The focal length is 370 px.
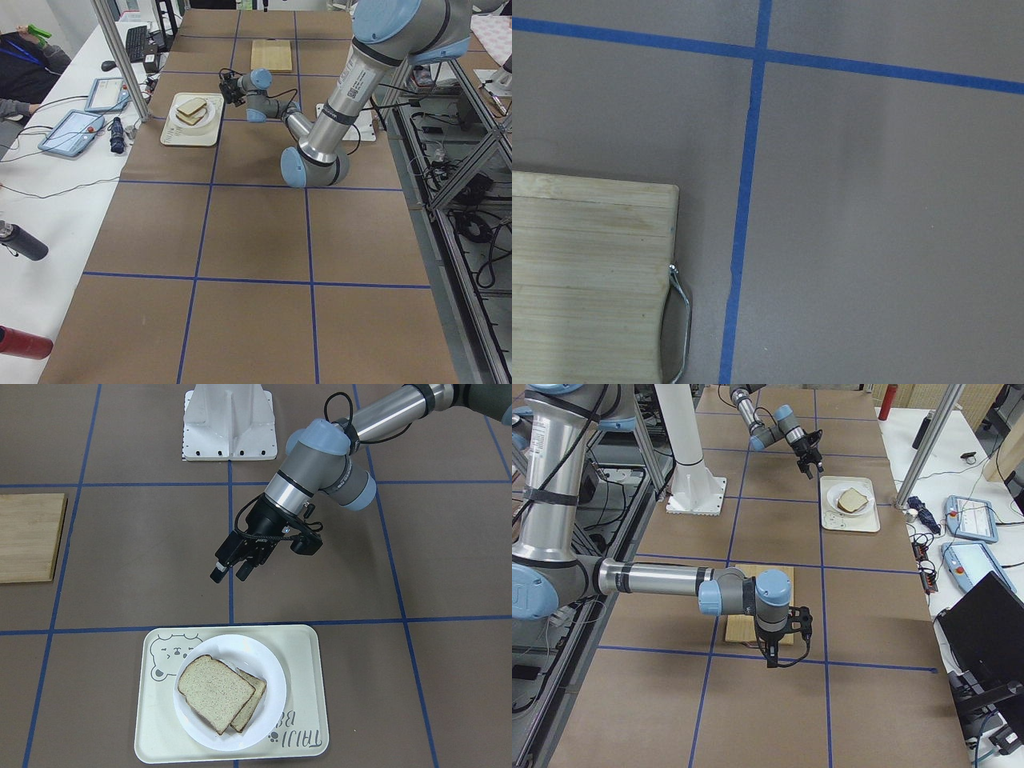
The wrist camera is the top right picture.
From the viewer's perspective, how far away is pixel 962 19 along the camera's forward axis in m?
0.32

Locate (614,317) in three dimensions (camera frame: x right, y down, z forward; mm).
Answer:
(-121, 100, 289)

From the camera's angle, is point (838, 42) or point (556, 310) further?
point (838, 42)

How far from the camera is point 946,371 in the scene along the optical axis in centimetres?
32.5

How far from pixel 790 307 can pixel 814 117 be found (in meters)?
0.16

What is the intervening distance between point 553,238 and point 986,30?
0.40m

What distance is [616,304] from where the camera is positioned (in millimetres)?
289

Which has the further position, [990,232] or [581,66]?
[990,232]

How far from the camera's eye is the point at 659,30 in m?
0.30

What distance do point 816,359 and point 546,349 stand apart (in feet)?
0.71

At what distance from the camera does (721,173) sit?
0.31 meters

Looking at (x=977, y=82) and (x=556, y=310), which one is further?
(x=977, y=82)

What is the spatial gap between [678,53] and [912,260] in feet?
0.87

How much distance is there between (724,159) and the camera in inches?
12.17

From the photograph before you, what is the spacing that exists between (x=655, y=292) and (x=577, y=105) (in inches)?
6.43

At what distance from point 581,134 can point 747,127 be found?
135 mm

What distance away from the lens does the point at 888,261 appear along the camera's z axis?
32.0cm

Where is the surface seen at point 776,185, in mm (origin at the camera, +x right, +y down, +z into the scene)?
(6, -4, 313)

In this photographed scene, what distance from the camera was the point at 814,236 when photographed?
0.32 metres

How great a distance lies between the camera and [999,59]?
0.32m

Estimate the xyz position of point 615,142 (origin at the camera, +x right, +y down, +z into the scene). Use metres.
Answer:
(-0.125, -0.040, 0.302)
